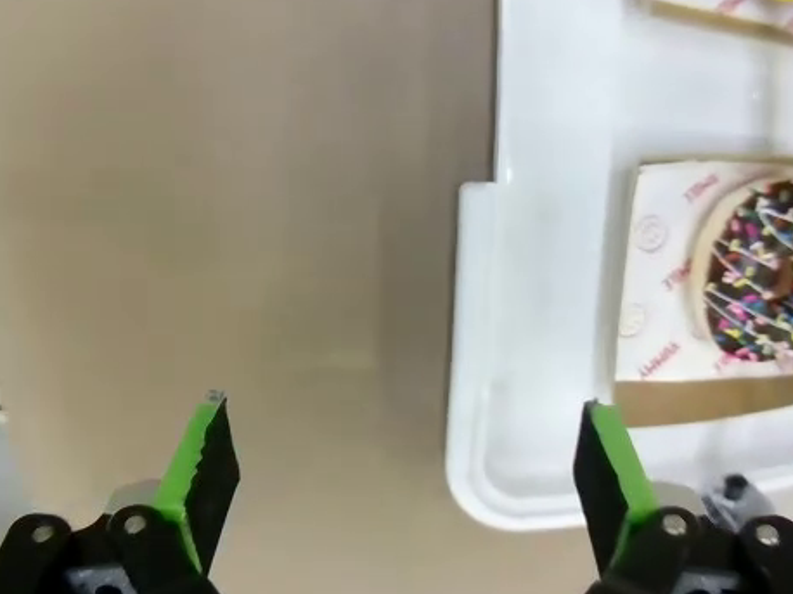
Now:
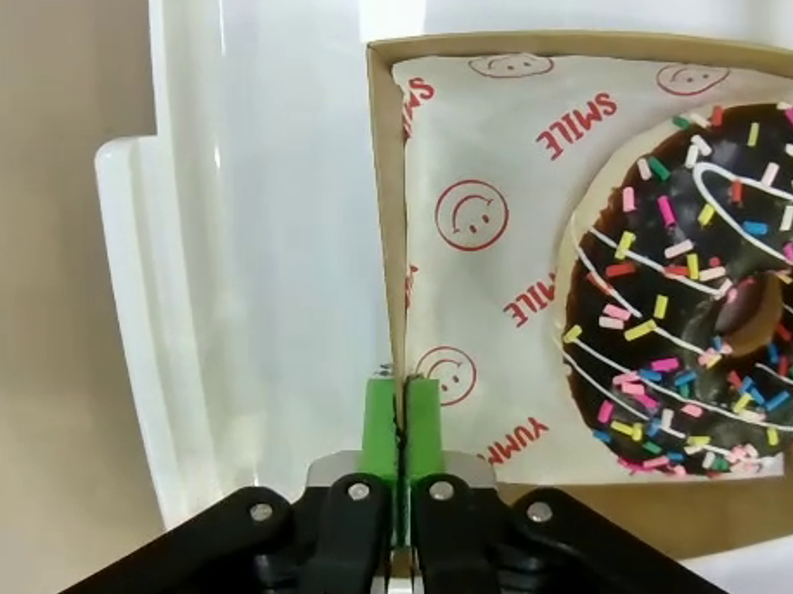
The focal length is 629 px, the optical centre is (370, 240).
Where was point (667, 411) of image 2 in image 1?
[749, 321]
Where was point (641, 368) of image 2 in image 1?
[740, 299]
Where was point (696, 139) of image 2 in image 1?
[760, 198]
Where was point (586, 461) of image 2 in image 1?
[697, 365]
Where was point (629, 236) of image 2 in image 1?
[735, 240]
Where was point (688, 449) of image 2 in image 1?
[757, 342]
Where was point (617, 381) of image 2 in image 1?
[728, 307]
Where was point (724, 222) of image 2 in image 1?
[772, 234]
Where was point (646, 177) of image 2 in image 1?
[741, 215]
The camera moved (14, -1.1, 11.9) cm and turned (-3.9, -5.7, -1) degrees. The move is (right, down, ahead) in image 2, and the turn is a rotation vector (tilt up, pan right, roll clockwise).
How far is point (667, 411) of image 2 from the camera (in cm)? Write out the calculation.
In image 1: (749, 321)
Lens distortion: too large to triangulate
Depth by eye: about 12.6 cm
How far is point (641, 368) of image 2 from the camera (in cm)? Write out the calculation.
In image 1: (740, 299)
Lens distortion: too large to triangulate
Depth by eye: about 12.4 cm
